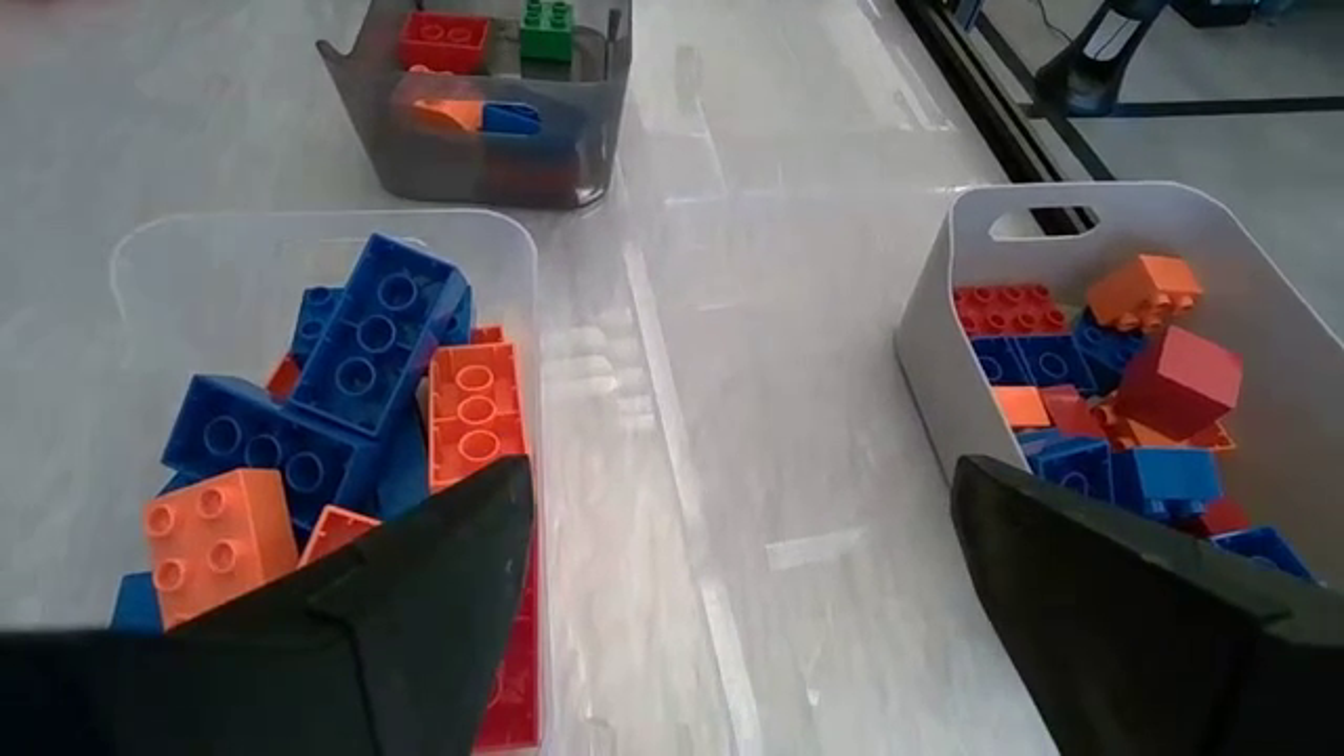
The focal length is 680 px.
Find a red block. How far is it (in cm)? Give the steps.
Location: (1183, 376)
Endpoints: (1160, 431), (1202, 339)
Span in the image = sqrt((1202 - 1160)^2 + (431 - 339)^2) = 101 px
Real span ≈ 4.1 cm
Distance = focal length * real span / span in the image = 680 * 4.1 / 101 = 27.6 cm
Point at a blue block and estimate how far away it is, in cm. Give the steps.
Location: (404, 295)
Endpoints: (337, 423), (423, 254)
Span in the image = sqrt((423 - 337)^2 + (423 - 254)^2) = 190 px
Real span ≈ 6.5 cm
Distance = focal length * real span / span in the image = 680 * 6.5 / 190 = 23.3 cm
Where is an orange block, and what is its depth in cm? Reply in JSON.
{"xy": [217, 523], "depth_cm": 19.7}
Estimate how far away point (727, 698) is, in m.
0.25
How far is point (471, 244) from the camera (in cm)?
26.4
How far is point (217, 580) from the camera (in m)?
0.19
